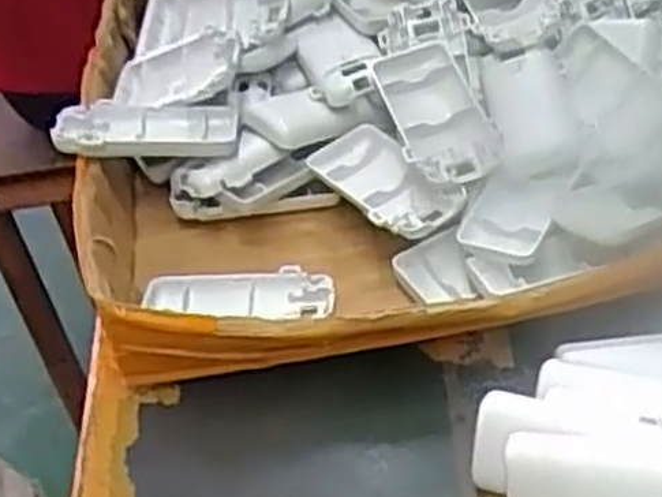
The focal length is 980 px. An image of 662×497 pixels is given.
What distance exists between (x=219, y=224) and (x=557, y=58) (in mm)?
211

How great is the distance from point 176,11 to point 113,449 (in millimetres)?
274

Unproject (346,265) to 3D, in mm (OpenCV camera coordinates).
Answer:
(9, 9, 531)

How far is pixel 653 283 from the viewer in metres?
0.46

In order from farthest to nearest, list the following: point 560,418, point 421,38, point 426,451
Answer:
point 421,38 → point 426,451 → point 560,418

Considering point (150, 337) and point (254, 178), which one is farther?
point (254, 178)

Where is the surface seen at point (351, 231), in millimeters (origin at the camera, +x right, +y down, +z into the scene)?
(12, -9, 543)

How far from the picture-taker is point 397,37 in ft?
1.86

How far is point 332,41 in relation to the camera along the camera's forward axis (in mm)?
592

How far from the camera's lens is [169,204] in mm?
571

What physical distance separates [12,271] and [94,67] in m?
0.56

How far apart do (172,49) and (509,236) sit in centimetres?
23.4

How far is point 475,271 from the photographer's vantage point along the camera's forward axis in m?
0.49

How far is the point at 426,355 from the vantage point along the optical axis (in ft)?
1.61

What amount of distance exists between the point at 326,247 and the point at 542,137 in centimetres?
13.1

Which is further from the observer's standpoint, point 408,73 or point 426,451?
point 408,73

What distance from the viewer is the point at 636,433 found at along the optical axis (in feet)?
1.27

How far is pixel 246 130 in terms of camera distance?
0.56 meters

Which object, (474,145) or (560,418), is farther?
(474,145)

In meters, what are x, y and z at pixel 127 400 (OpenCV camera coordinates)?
(-0.096, 0.073, 0.488)

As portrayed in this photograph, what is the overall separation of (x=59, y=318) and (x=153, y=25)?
0.61 m

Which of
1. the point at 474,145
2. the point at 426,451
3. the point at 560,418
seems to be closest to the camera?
the point at 560,418

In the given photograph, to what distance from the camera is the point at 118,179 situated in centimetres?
56.6
